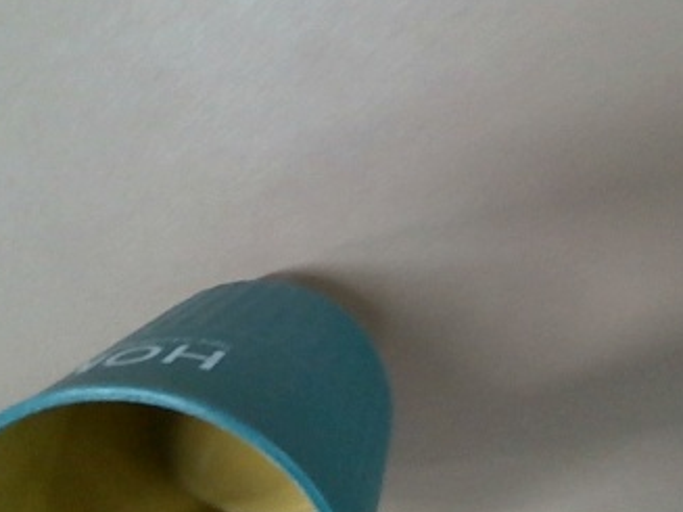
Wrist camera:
range to the cup wall at pixel x=241, y=379: 15.5 cm
the surface at x=422, y=385 depth: 24.9 cm
the surface at x=230, y=153/the surface at x=53, y=437 closer to camera: The surface at x=53, y=437
the surface at x=619, y=161 range from camera: 22.0 cm
the surface at x=537, y=36 distance from the cup wall at pixel x=241, y=379: 12.6 cm
3D dist the surface at x=422, y=385 to the surface at x=230, y=153: 9.1 cm
